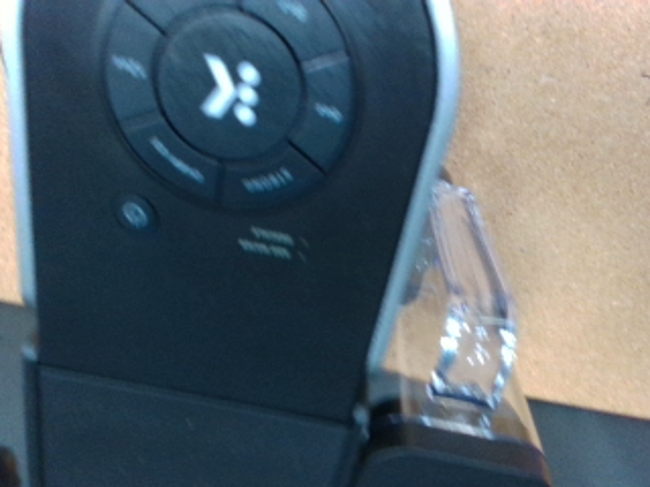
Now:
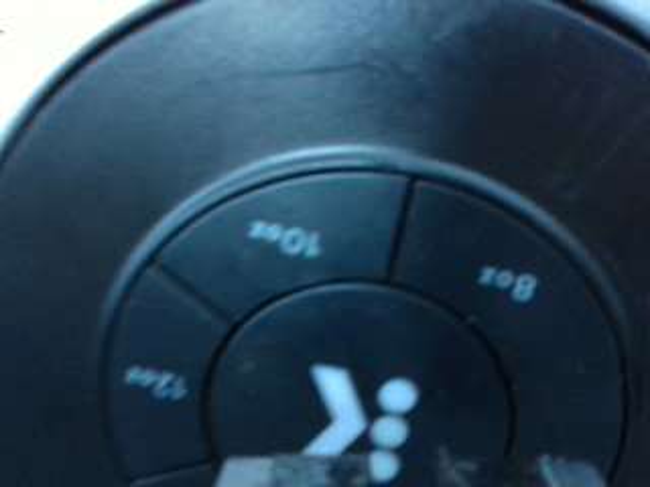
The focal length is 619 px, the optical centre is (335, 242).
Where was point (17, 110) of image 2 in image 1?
out of view
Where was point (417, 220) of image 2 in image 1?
out of view
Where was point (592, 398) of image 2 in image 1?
[335, 71]
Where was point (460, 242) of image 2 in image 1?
out of view
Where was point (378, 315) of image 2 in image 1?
[236, 28]
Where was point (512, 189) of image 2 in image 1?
out of view
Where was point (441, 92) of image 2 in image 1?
out of view
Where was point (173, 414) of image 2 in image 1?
[140, 85]
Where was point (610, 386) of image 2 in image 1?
[343, 64]
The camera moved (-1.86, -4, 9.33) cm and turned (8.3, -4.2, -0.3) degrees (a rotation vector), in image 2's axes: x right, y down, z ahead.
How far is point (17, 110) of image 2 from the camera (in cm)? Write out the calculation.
Match in image 1: out of view, so can't triangulate
Estimated depth ≈ 7.2 cm
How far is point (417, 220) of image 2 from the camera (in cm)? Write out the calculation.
Match in image 1: out of view, so can't triangulate
Estimated depth ≈ 7.0 cm
